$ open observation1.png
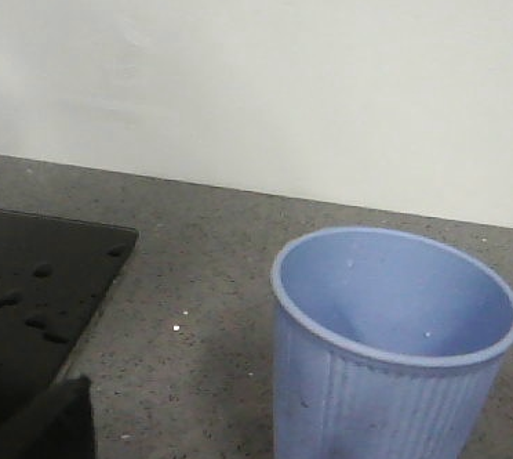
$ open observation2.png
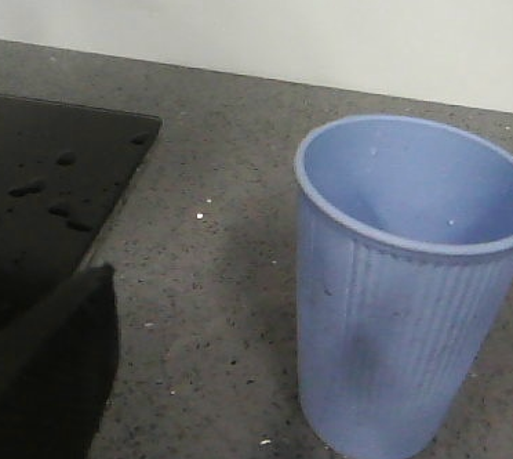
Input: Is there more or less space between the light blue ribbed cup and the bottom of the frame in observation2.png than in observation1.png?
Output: More.
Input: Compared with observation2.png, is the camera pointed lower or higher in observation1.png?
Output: Higher.
